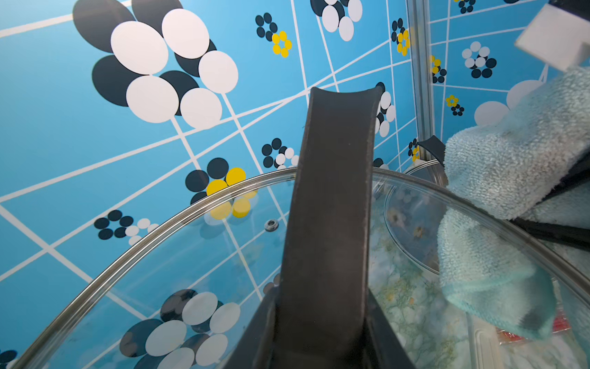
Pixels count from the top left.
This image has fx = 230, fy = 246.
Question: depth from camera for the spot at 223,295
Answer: 462 mm

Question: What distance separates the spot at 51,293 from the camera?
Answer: 317 mm

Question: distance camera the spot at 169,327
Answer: 419 mm

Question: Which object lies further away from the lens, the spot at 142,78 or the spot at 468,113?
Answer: the spot at 468,113

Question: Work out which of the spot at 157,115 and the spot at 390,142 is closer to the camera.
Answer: the spot at 157,115

